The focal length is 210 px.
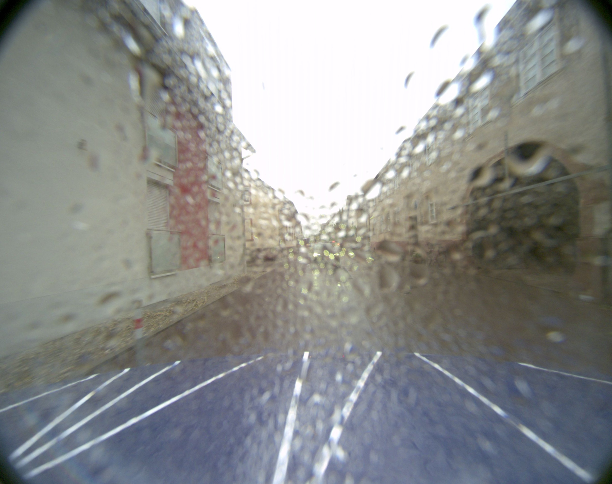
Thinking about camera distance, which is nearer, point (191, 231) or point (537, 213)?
point (191, 231)

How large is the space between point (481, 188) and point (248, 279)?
1029cm

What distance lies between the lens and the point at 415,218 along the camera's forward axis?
13.8 metres

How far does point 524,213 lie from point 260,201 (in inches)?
663

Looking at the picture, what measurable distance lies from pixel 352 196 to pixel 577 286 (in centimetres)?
3541

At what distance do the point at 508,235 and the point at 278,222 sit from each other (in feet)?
49.8

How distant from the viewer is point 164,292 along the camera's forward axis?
18.4 ft

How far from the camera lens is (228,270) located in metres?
9.14

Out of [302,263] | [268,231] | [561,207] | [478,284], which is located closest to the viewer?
[478,284]

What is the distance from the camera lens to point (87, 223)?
3913 millimetres

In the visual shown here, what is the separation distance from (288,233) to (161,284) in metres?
16.4

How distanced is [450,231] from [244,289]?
8712 mm

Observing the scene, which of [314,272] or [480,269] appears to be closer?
[480,269]

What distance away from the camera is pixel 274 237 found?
63.1 feet

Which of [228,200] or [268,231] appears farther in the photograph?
[268,231]

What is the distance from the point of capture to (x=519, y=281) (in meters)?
6.61

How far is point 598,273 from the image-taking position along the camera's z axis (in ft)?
13.7

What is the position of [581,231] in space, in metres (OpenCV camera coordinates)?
(5.76, -0.26, 4.51)

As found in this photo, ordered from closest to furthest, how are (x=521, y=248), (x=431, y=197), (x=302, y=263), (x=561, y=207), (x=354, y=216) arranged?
(x=521, y=248) < (x=561, y=207) < (x=431, y=197) < (x=302, y=263) < (x=354, y=216)

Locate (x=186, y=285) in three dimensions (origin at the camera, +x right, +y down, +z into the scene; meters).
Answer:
(-3.70, 1.24, 6.56)

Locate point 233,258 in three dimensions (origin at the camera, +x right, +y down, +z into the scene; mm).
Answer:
(-3277, 628, 9500)

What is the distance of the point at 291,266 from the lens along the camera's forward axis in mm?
13941

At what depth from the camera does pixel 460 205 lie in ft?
27.5
